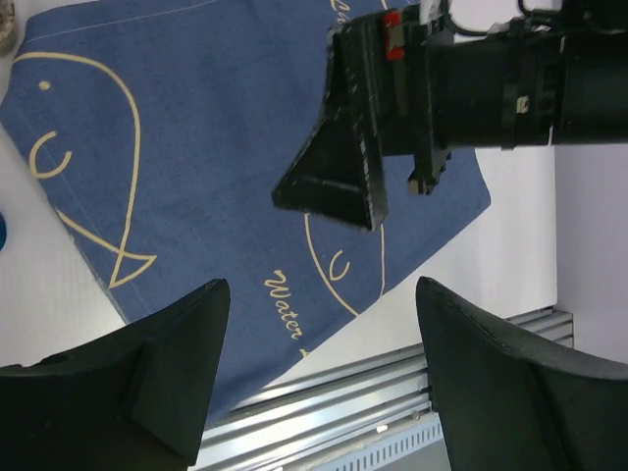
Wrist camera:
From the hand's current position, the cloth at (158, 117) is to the left.
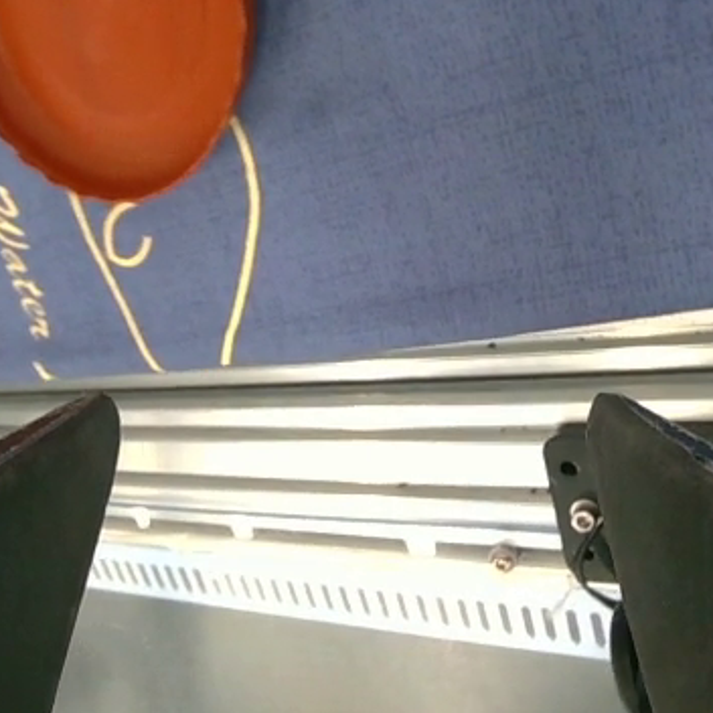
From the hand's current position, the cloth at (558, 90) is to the right.
